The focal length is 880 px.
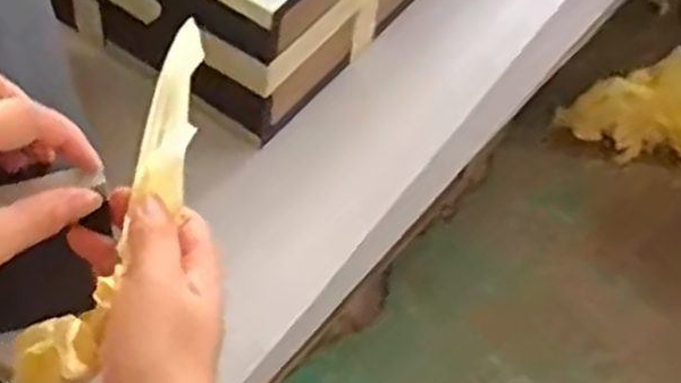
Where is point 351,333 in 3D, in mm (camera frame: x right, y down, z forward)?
(9, 148, 914)

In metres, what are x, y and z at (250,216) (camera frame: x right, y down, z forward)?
(-0.054, 0.015, 0.512)

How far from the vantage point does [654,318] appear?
3.197 feet

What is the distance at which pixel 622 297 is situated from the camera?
0.98 m

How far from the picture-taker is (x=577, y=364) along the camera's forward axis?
91.3 centimetres

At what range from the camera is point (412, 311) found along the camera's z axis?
0.93m

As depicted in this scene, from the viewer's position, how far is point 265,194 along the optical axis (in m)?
0.53

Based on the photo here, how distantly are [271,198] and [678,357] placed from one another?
2.041 ft

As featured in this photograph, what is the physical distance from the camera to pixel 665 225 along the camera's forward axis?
1.04m

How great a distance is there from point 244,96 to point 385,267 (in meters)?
0.47

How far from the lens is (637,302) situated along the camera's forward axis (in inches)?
38.68

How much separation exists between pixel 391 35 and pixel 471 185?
1.396 ft

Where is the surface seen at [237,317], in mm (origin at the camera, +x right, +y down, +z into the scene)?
(-57, 69, 474)

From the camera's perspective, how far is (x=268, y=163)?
1.802ft

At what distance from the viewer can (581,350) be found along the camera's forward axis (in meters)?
0.93
